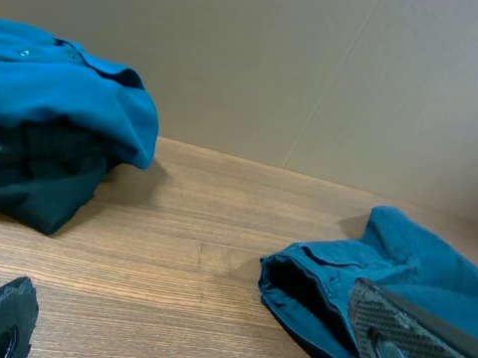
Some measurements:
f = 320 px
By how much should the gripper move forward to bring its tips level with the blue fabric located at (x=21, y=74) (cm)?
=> Approximately 26.3 cm.
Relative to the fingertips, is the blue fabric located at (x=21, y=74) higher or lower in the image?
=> In the image, the blue fabric located at (x=21, y=74) appears higher than the fingertips.
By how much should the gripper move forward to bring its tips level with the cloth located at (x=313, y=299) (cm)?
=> Approximately 18.0 cm.
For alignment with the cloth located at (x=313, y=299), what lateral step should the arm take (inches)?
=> Roughly 4.9 in to the right for the cloth located at (x=313, y=299).
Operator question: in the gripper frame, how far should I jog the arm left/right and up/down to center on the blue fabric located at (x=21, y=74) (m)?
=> Aligning the claw with the blue fabric located at (x=21, y=74) in the tool frame takes 0.175 m to the left and 0.026 m up.
